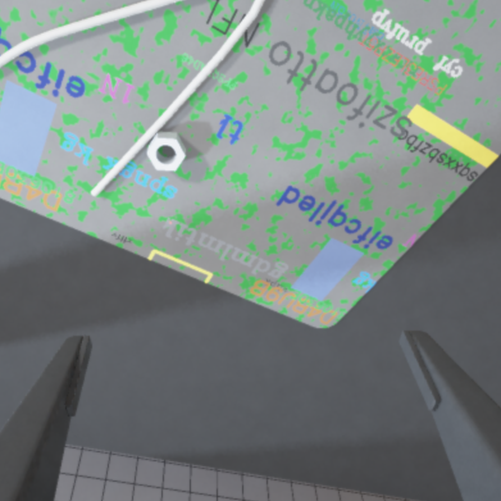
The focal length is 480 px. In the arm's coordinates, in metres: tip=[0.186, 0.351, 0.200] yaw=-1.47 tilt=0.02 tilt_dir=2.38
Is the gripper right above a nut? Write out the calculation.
Nut: pixel (163, 160)
Going straight down, the gripper lands at: (228, 114)
Offset right in the picture: about -0.039 m
Offset up in the picture: about -0.025 m
Picture right, in the arm's axes = (cos(yaw), sin(yaw)) = (cos(-1.47), sin(-1.47)) = (0.101, -0.995)
Picture up, in the arm's axes = (-sin(yaw), cos(yaw)) = (0.995, 0.101)
Move = offset right * picture right + offset up * picture up = -0.039 * (0.101, -0.995) + (-0.025) * (0.995, 0.101) = (-0.029, 0.036) m
New position = tip + move = (0.186, 0.351) + (-0.029, 0.036) = (0.157, 0.387) m
Length of the move = sqrt((-0.029)^2 + 0.036^2) = 0.046 m
Lined up (within 0.02 m)? 0.046 >= 0.02, so no
